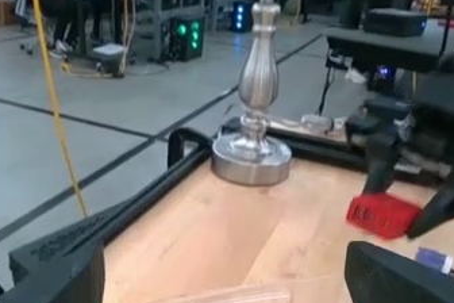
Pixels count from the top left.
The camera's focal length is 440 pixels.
- what sideways move puts the gripper in line with the red block at pixel (383, 214) in centimeters? Reply in plain English.
- 16.1 centimeters to the right to line up with the red block at pixel (383, 214).
- Give the along-axis distance from the fingertip plane to the red block at pixel (383, 214). Answer in centimeters. Reply in plain English.
- The red block at pixel (383, 214) is 24.7 centimeters ahead.
